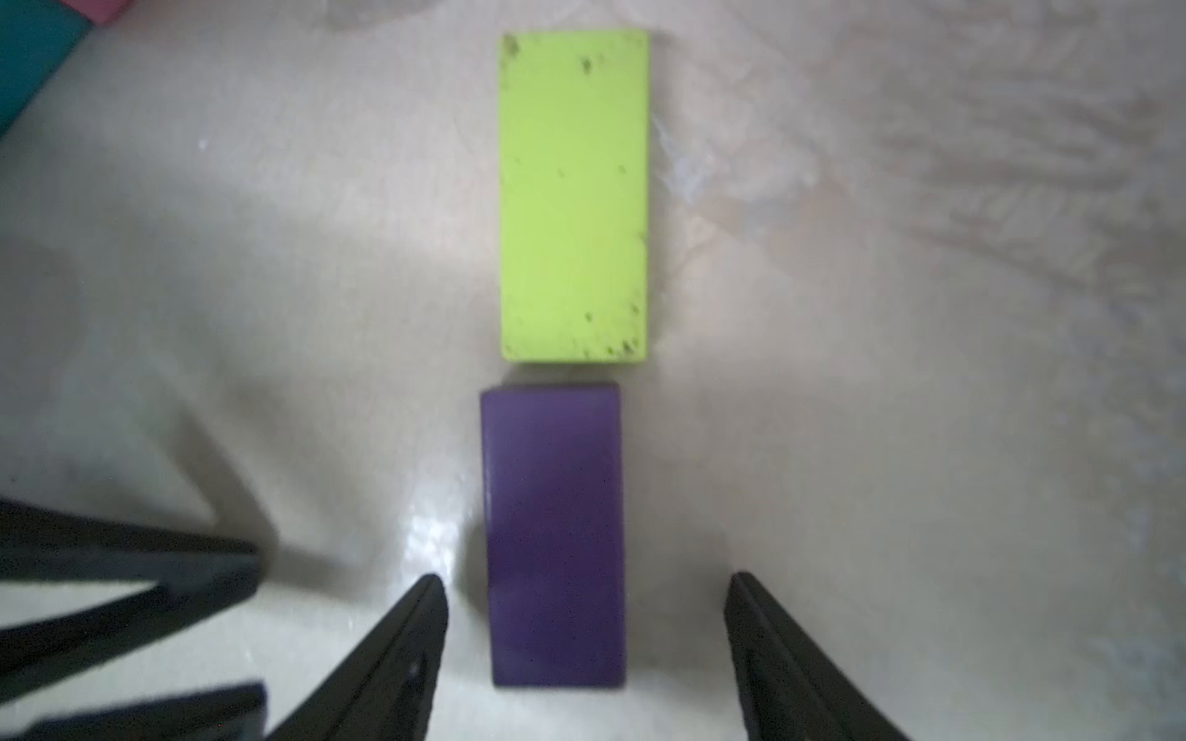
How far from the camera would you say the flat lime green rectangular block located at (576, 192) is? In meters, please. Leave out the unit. 0.083
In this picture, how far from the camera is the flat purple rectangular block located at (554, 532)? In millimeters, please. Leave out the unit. 88
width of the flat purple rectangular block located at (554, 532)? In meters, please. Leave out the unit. 0.029
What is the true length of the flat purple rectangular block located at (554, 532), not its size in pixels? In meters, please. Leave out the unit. 0.061
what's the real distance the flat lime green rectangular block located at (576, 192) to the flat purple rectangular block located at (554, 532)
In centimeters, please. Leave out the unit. 6.5
